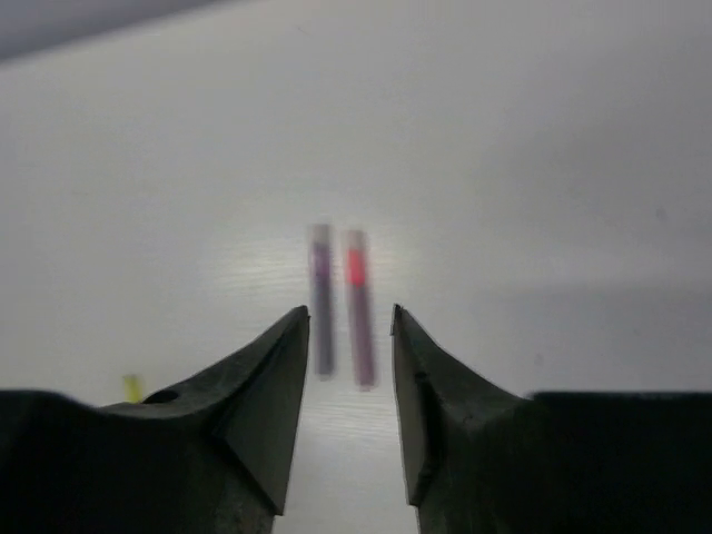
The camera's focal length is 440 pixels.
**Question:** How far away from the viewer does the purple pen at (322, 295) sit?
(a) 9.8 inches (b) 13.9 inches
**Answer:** b

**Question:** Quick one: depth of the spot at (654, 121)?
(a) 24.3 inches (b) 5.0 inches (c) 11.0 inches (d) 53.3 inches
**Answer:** c

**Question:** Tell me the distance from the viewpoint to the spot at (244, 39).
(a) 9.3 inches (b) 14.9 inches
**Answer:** b

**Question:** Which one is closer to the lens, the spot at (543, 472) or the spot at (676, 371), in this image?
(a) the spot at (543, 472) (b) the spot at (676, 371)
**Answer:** a

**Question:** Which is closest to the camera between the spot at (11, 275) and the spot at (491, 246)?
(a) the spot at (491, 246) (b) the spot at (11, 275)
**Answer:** a

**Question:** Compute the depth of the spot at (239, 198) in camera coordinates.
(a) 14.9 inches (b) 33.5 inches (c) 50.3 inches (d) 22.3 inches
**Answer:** a

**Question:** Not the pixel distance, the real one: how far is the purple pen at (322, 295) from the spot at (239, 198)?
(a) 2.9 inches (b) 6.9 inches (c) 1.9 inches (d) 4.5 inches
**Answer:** d

